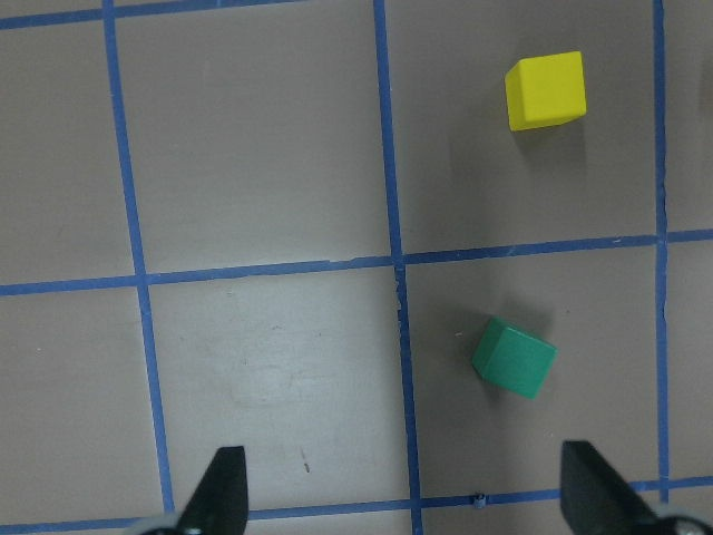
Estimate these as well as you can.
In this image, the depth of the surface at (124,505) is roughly 50.8 cm.
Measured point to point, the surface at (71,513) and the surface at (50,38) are 45.1 cm apart.
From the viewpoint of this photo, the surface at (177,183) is 47.3 cm away.
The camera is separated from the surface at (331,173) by 47.1 cm.
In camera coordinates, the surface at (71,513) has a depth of 50.9 cm.
